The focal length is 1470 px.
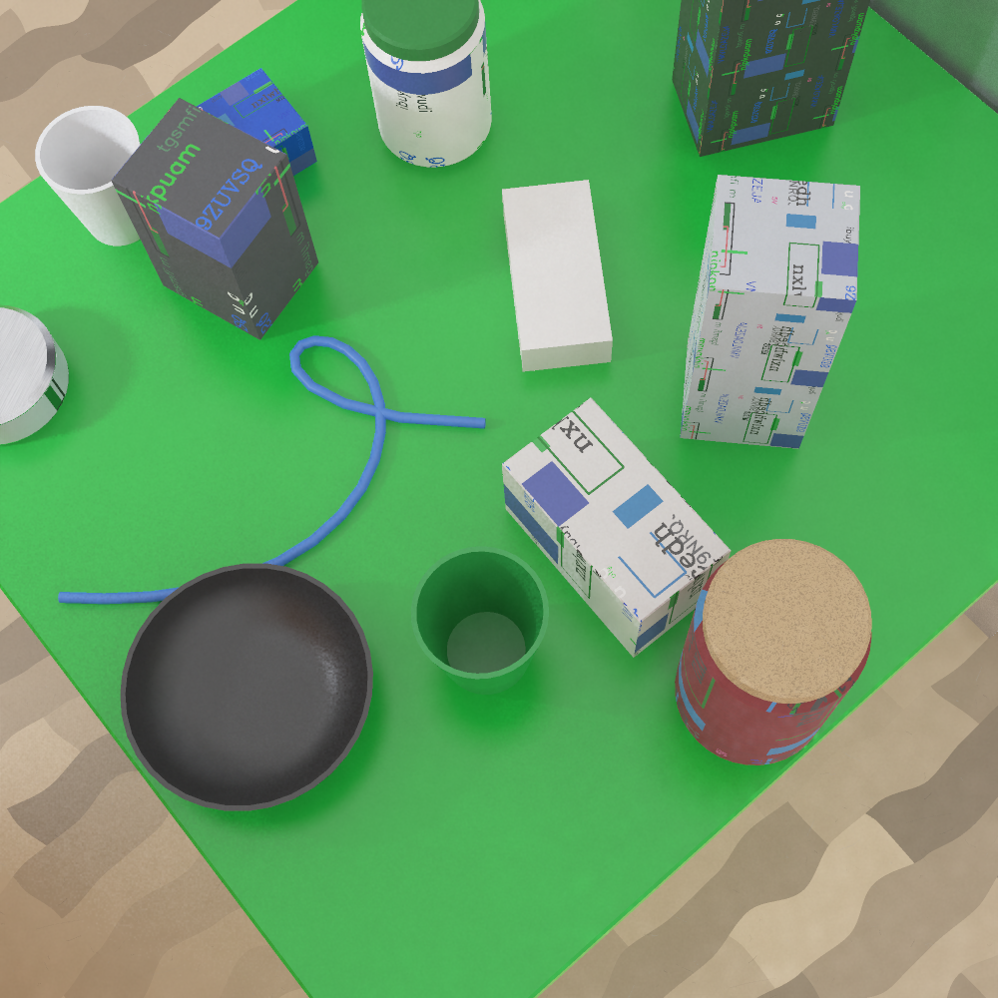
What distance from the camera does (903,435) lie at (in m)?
0.91

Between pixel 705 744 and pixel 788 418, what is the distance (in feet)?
0.65

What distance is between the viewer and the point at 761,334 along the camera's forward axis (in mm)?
774

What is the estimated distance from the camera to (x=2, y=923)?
4.836ft

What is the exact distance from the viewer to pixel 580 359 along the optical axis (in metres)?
0.92

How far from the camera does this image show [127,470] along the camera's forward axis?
91.6cm

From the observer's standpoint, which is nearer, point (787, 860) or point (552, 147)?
point (552, 147)

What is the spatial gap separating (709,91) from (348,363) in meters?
0.28

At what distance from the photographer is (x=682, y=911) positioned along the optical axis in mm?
1454

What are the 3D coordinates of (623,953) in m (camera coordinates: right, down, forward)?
(0.122, 0.446, 1.442)

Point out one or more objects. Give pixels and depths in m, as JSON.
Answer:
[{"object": "box", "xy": [612, 525], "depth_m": 0.813}, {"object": "cup", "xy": [87, 164], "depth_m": 0.959}]

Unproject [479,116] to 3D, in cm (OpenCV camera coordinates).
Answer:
(-1.3, -25.0, 95.8)

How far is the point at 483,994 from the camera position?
79.5 cm

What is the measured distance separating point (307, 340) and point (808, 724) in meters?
0.40

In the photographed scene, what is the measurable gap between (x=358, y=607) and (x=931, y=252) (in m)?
0.43

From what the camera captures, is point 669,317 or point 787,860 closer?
point 669,317

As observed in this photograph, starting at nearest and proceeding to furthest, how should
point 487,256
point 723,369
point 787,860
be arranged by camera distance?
point 723,369, point 487,256, point 787,860

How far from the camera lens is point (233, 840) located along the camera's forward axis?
32.69 inches
